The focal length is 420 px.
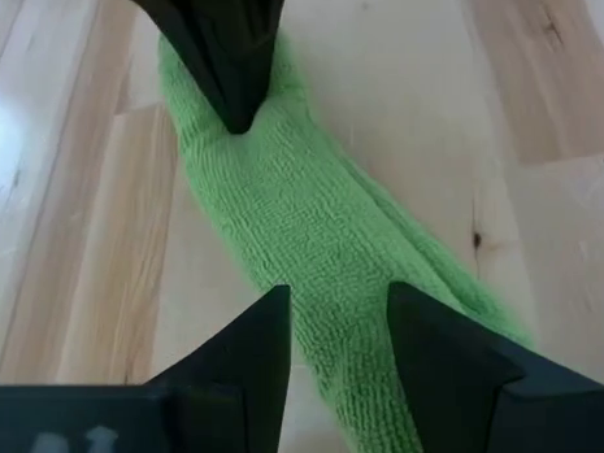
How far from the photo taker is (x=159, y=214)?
0.18 m

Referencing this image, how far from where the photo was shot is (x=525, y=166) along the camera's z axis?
0.14 m

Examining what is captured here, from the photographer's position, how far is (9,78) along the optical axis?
0.878 feet

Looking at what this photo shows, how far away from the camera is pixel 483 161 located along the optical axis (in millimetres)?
148

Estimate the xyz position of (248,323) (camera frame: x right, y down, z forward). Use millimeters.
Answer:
(-10, 18, 80)

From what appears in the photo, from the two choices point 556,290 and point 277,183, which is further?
point 277,183

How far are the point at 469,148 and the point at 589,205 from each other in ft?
0.14

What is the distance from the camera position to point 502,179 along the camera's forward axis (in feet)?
0.47

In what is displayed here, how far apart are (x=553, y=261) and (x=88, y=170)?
202 millimetres

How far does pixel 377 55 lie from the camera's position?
0.601 feet

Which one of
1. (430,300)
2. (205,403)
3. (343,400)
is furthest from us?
(343,400)

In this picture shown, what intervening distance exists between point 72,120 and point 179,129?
84 millimetres

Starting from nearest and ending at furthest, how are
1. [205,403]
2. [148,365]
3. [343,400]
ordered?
[205,403] → [343,400] → [148,365]

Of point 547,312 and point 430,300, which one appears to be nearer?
point 430,300

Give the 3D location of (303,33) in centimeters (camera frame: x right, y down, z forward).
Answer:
(0.1, -9.3, 20.3)

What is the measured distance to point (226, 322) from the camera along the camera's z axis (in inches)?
5.99

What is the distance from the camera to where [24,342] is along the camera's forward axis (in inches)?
6.88

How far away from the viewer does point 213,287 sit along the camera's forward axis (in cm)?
16.0

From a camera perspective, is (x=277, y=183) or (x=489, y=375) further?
(x=277, y=183)

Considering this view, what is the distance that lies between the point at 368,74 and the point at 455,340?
0.14 meters

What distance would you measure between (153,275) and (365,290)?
88mm

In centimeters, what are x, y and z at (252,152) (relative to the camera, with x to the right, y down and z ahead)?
(-2.0, -3.0, 17.1)

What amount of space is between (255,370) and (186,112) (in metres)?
0.15
